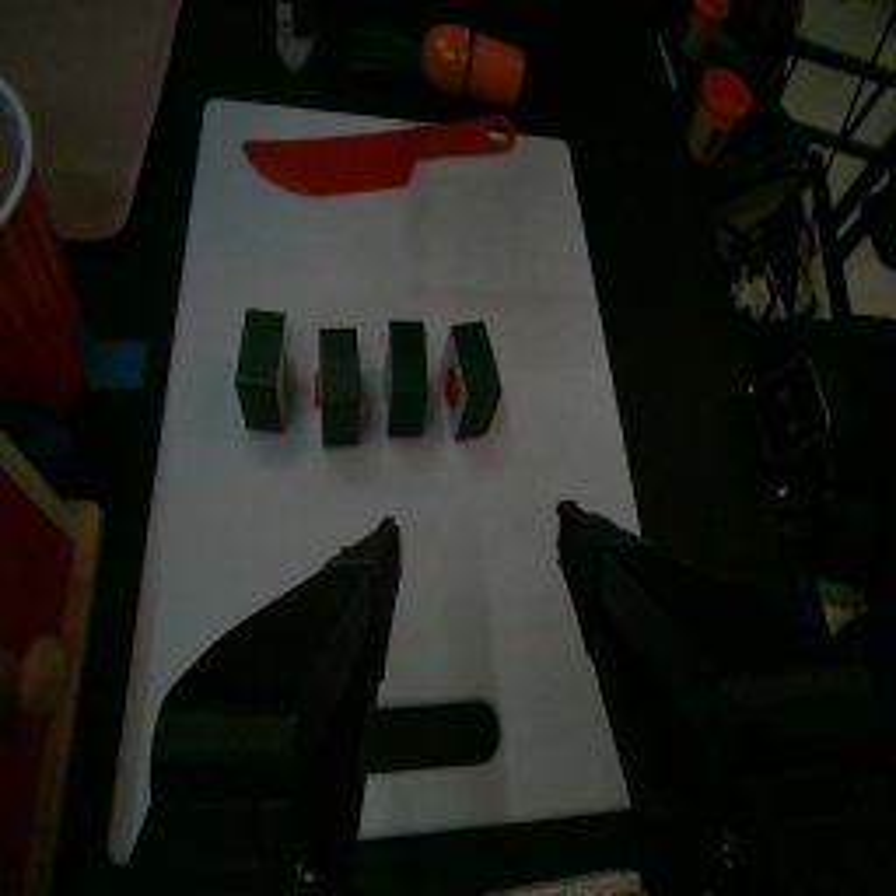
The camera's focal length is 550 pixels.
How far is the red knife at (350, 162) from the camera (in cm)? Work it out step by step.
Actual span ≈ 17.4 cm
Endpoints: (262, 171), (512, 146)
Span in pixels = √((512 − 262)² + (171 − 146)²) = 251 px
Distance = focal length × actual span / span in pixels = 550 × 17.4 / 251 = 38.1 cm
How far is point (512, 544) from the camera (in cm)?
29.9
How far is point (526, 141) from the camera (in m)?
0.400
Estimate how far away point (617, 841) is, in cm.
26.1
